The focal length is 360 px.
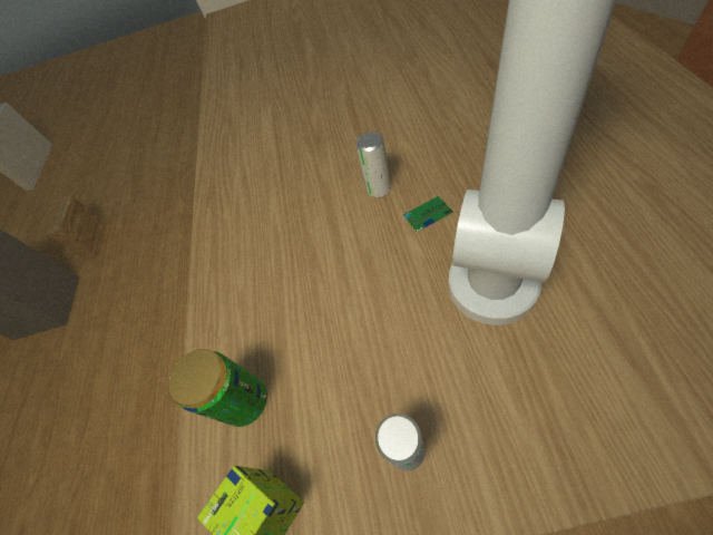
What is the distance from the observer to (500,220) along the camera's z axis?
17.34 inches

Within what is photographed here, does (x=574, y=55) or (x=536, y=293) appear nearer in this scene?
(x=574, y=55)

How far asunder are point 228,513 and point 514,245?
1.521 ft

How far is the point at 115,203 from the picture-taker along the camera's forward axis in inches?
94.93

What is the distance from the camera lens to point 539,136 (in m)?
0.359

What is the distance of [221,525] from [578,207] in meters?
0.746

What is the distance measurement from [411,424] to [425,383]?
0.512 ft

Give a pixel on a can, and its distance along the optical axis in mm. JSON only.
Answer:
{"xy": [400, 441], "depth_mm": 408}

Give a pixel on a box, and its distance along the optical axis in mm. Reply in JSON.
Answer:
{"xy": [251, 505], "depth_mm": 420}

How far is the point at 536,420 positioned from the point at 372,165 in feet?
1.663

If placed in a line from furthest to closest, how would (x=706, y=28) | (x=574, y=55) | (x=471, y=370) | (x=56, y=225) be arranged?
(x=56, y=225), (x=706, y=28), (x=471, y=370), (x=574, y=55)

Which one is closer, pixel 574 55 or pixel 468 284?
pixel 574 55

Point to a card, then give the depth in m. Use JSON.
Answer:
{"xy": [428, 213], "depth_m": 0.736}

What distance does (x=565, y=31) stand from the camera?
0.970 ft

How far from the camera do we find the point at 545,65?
0.316m

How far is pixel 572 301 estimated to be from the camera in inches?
23.17

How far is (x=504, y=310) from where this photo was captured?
1.857 ft

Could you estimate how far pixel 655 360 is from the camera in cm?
52.1

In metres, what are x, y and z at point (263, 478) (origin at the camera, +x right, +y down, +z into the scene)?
(-0.123, 0.279, 0.481)

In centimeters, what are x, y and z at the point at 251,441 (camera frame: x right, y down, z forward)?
(-16.5, 27.3, 56.9)
